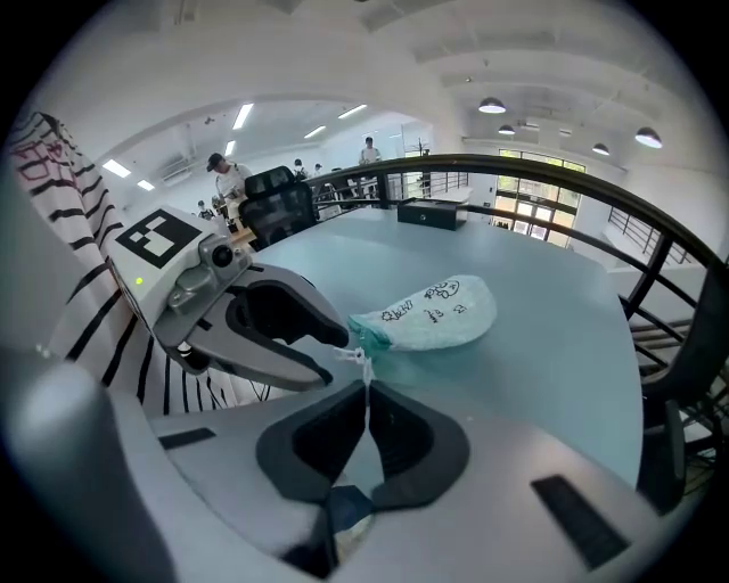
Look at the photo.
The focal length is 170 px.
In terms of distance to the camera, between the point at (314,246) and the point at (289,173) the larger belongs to the point at (289,173).
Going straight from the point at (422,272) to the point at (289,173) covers 1.22 metres.
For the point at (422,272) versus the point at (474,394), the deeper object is the point at (422,272).
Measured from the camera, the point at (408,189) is 4.16 metres away.
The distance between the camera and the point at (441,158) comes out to 0.62 metres.
